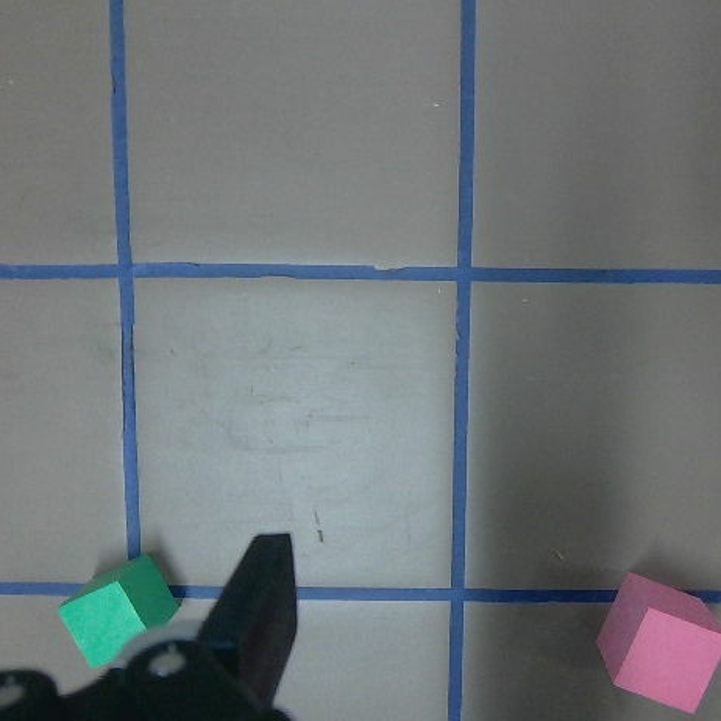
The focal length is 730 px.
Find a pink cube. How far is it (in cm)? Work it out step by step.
Location: (662, 640)
Edge pixels: (606, 619), (717, 669)
Size in pixels = √((717 − 606)² + (669 − 619)²) = 122 px
Actual size ≈ 8.1 cm
Distance = focal length × actual size ÷ size in pixels = 730 × 8.1 ÷ 122 = 48.5 cm
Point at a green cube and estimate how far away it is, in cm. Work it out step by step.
Location: (117, 610)
Edge pixels: (98, 577), (136, 634)
Size in pixels = √((136 − 98)² + (634 − 577)²) = 69 px
Actual size ≈ 4.7 cm
Distance = focal length × actual size ÷ size in pixels = 730 × 4.7 ÷ 69 = 49.7 cm
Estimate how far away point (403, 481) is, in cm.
53.0
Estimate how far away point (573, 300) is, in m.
0.515
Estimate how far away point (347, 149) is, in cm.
50.1
